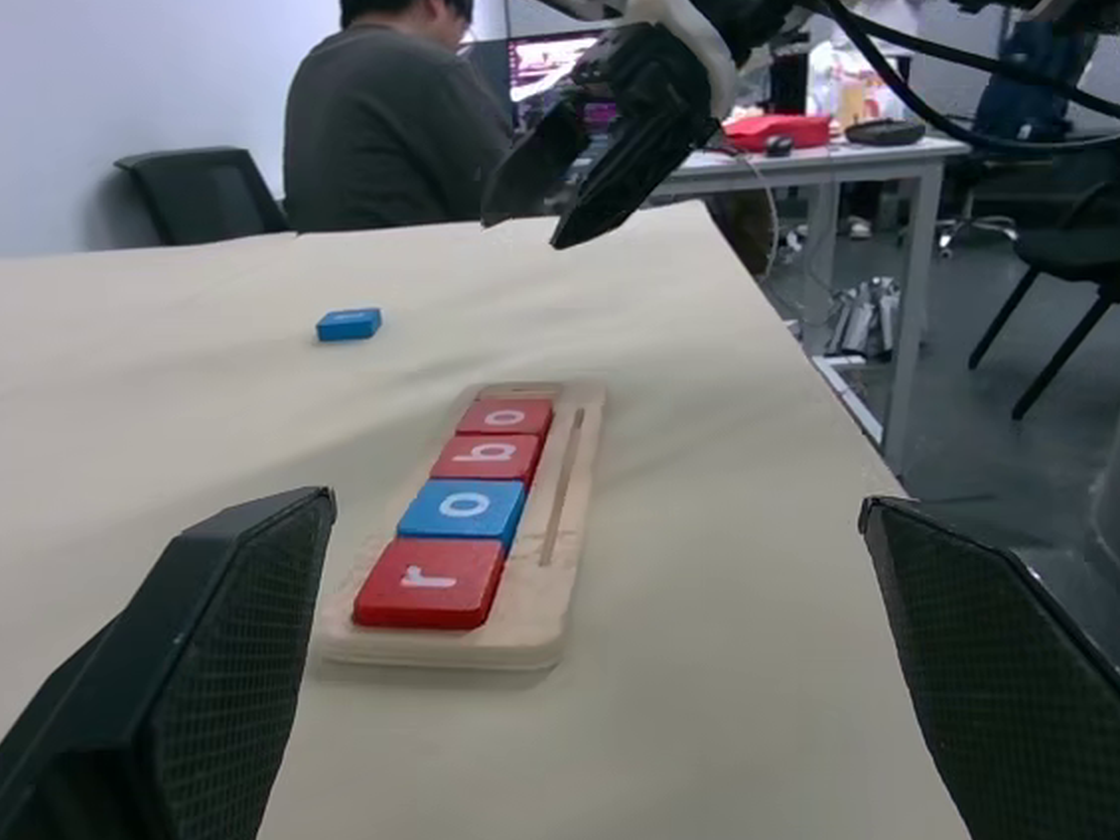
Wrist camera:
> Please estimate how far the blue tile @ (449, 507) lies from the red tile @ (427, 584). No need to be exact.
39 millimeters.
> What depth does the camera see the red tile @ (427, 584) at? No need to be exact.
183 millimeters.
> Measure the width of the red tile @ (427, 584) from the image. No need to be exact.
32 millimeters.
